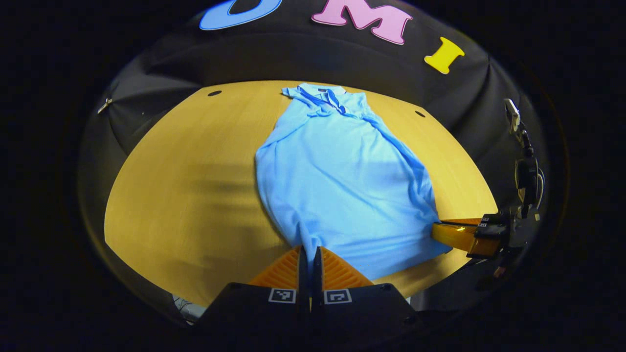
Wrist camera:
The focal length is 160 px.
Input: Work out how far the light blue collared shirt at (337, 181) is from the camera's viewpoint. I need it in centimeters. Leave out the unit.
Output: 21.4
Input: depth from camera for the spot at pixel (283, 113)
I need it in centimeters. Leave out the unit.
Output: 30.8
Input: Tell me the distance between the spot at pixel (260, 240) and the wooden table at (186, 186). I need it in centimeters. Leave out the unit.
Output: 14.7
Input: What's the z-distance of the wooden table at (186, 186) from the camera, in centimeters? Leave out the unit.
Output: 17.5
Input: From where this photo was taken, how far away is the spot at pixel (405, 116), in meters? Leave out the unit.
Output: 0.449
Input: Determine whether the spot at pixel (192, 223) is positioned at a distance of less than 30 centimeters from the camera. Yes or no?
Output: Yes
